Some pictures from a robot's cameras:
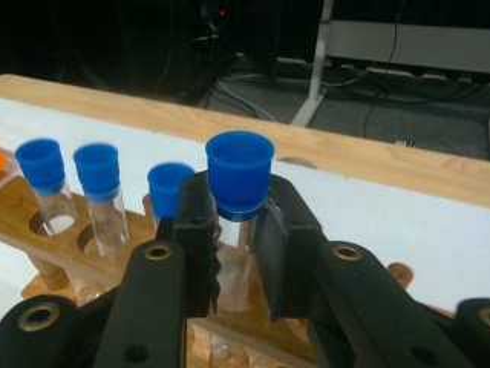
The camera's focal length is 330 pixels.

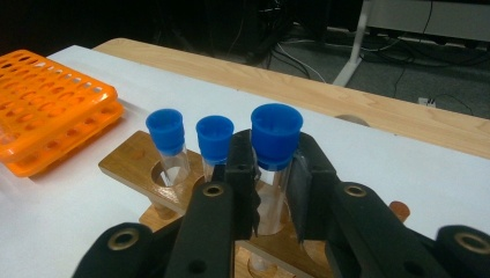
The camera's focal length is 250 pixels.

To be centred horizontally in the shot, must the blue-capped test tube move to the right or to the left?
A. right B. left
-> A
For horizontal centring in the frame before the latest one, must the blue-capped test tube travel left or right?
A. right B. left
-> A
